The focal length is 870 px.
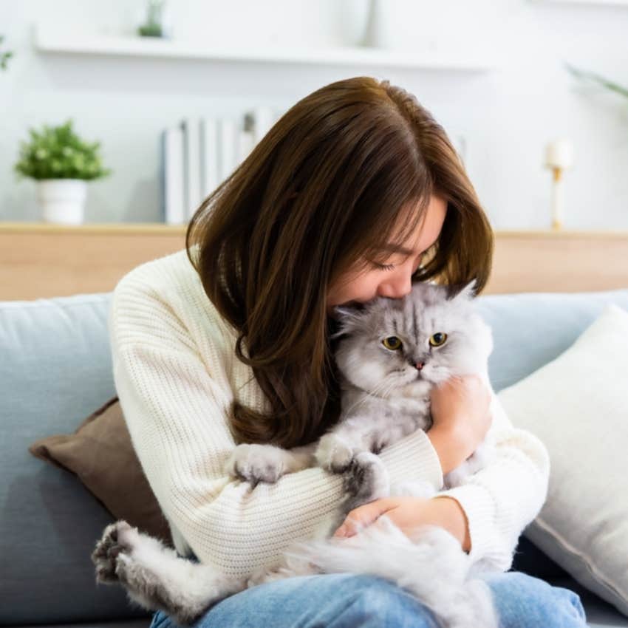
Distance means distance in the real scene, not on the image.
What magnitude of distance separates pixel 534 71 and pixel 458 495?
7.85 feet

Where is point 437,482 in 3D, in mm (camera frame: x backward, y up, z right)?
(-1266, -246, 179)

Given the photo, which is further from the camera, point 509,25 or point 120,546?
point 509,25

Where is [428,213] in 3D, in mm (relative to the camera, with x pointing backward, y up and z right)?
(-1269, 147, 168)

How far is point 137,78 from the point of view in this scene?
9.62ft

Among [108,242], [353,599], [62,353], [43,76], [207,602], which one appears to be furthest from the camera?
[43,76]

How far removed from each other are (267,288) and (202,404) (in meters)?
0.20

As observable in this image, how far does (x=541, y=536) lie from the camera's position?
5.34 feet

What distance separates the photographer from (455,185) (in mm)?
1277

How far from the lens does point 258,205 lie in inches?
51.4

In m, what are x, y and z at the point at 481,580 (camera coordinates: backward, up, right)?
(-1.06, -0.33, 0.21)

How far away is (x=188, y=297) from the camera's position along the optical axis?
1.39m

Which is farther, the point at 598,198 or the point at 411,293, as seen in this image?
the point at 598,198

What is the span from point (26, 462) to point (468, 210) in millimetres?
908

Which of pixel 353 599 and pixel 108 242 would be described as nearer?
pixel 353 599

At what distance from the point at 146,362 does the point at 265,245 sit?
0.80 feet

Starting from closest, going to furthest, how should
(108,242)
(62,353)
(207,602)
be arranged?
(207,602), (62,353), (108,242)

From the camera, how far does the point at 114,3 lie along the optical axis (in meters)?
2.87

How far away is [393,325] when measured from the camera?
52.4 inches

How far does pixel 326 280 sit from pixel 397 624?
52cm

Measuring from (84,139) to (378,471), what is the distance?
210cm

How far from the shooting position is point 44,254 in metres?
2.40

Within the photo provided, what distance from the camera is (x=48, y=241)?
7.87 feet
